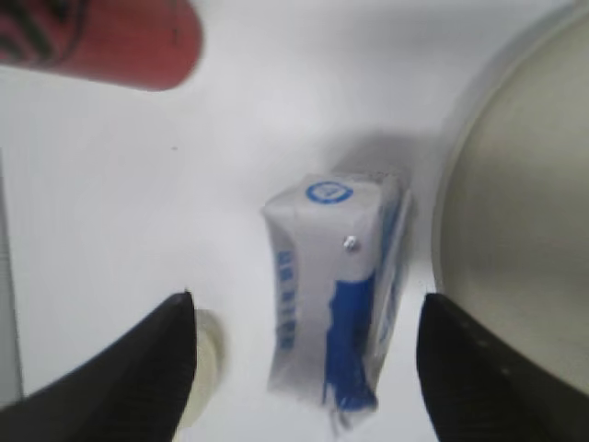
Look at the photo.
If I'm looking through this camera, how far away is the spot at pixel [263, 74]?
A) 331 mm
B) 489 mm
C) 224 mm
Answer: C
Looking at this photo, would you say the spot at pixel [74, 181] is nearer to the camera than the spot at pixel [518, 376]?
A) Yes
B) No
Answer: B
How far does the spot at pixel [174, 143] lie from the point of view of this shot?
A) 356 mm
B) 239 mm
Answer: B
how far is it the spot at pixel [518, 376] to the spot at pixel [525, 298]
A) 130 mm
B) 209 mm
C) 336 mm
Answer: A
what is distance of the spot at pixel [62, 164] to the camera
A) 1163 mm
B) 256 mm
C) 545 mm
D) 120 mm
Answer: B
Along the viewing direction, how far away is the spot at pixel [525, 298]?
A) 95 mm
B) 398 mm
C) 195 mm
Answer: C
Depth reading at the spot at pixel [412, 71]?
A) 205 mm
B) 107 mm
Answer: A
